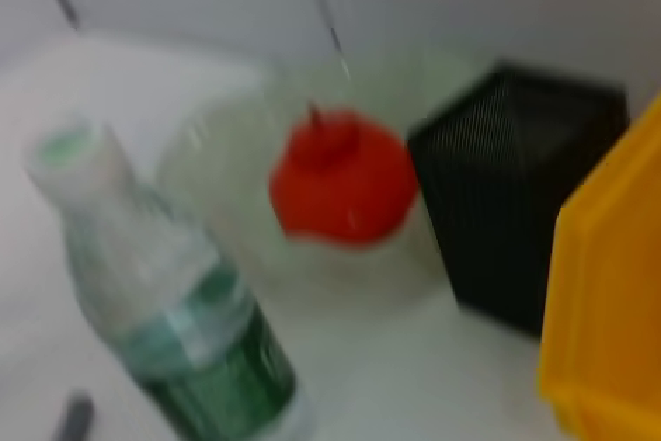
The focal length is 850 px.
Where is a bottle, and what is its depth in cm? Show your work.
Position in the image: (160, 292)
Edge pixels: (107, 344), (222, 254)
Size in the image = √((222 − 107)² + (344 − 254)²) = 146 px
Physical size ≈ 5.5 cm
Distance = focal length × physical size / size in the image = 850 × 5.5 / 146 = 32.0 cm
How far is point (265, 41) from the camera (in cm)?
71.5
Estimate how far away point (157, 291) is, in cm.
31.6
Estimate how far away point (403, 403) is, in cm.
40.8
